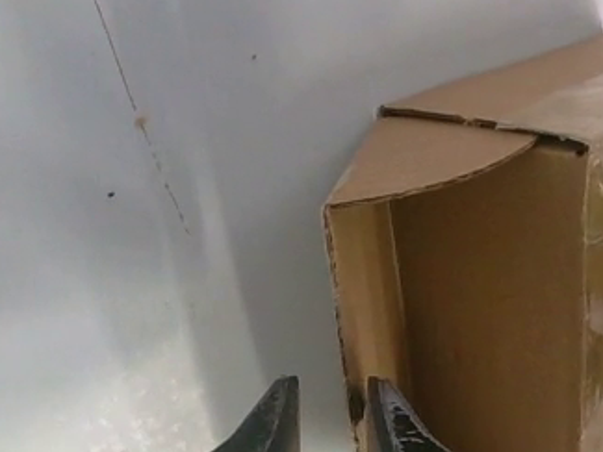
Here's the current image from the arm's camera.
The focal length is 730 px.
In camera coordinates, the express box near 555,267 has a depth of 5.9 inches.
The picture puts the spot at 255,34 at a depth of 6.2 inches.
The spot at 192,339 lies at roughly 6.5 inches from the camera.
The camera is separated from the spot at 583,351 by 6.0 inches.
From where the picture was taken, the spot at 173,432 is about 6.5 inches away.
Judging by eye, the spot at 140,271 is 6.0 inches from the camera.
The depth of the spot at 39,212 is 5.4 inches.
